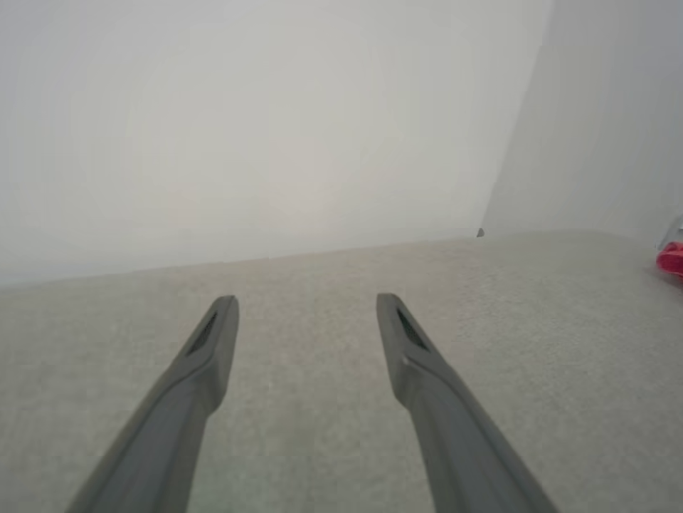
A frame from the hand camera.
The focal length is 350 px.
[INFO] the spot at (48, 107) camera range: 13 inches
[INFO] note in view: no
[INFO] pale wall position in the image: (178, 128)
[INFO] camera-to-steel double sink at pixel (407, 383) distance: not found
